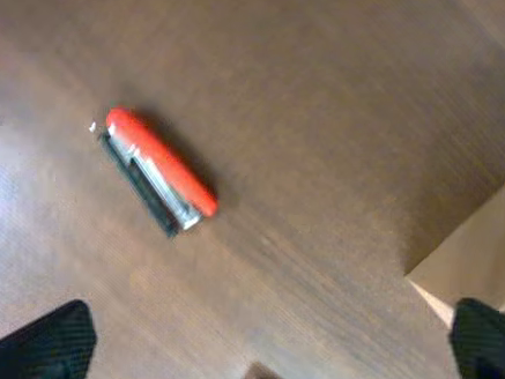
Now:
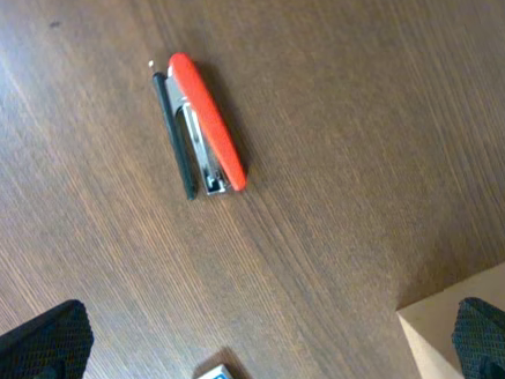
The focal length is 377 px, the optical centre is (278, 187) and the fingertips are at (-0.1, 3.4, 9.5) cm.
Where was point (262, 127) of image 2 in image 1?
[216, 148]
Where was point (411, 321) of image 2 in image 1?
[421, 283]
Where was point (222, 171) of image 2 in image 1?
[192, 202]
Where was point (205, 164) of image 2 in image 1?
[174, 201]
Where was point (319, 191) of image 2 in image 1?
[290, 188]
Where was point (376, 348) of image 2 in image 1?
[398, 318]
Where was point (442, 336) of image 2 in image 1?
[449, 289]
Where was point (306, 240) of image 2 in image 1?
[295, 238]
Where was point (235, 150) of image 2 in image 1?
[197, 180]
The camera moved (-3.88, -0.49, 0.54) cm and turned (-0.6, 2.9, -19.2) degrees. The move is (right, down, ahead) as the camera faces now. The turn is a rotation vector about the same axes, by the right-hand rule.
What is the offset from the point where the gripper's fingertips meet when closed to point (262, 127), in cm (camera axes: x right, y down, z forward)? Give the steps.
Same point in image 1: (216, 148)
Lens distortion: small
With the camera's turn undone = (216, 148) rotated by (0.6, -2.9, 19.2) degrees = (214, 122)
Disparity in x = 214 − 262 = -48 px
Pixels from centre = 214 − 278 = -64 px
Depth = (focal length × move right − pixels from centre × move ahead) ÷ disparity = (377 × (-3.88) − (-64) × 0.54) ÷ (-48) = (-1462.76 − (-34.56)) ÷ (-48) = -1428.2 ÷ (-48) = 29.8 cm
Right of the camera = (x − centre x) × depth ÷ focal length = (262 − 278) × 29.8 ÷ 377 = -1.3 cm
Down from the camera = (y − centre y) × depth ÷ focal length = (127 − 187) × 29.8 ÷ 377 = -4.7 cm
Offset = (right, down, depth) − fingertips = (-1.3, -4.7, 29.8) − (-0.1, 3.4, 9.5) = (-1.2, -8.1, 20.3) cm
If I closed now, would that point be between the fingertips? no
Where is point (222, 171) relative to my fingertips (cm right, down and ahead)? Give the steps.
Same point in image 1: (192, 202)
Lens distortion: small
With the camera's turn undone = (192, 202) rotated by (0.6, -2.9, 19.2) degrees = (173, 166)
Disparity in x = 173 − 222 = -49 px
Pixels from centre = 173 − 278 = -105 px
Depth = (focal length × move right − pixels from centre × move ahead) ÷ disparity = (377 × (-3.88) − (-105) × 0.54) ÷ (-49) = (-1462.76 − (-56.7)) ÷ (-49) = -1406.06 ÷ (-49) = 28.7 cm
Right of the camera = (x − centre x) × depth ÷ focal length = (222 − 278) × 28.7 ÷ 377 = -4.3 cm
Down from the camera = (y − centre y) × depth ÷ focal length = (171 − 187) × 28.7 ÷ 377 = -1.2 cm
Offset = (right, down, depth) − fingertips = (-4.3, -1.2, 28.7) − (-0.1, 3.4, 9.5) = (-4.2, -4.6, 19.2) cm
If I closed now, would that point be between the fingertips? no
